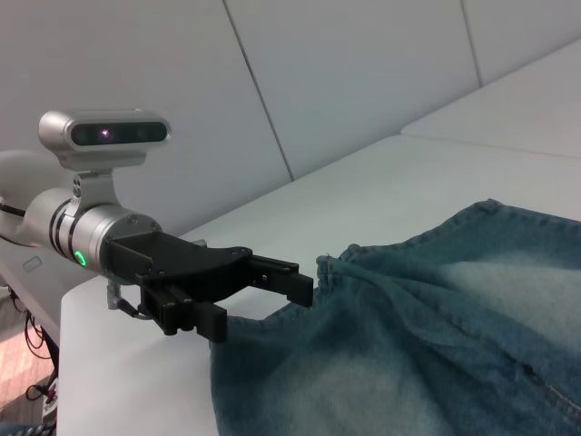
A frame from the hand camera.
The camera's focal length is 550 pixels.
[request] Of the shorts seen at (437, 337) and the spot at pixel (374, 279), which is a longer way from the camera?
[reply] The spot at pixel (374, 279)
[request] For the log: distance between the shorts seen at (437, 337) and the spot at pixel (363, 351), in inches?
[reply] About 2.6 in
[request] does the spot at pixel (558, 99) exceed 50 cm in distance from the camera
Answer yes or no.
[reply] Yes
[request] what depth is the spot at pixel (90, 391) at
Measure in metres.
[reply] About 0.534 m
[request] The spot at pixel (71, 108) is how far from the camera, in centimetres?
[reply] About 77.8 cm
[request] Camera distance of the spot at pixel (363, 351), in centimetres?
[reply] About 43.2 cm
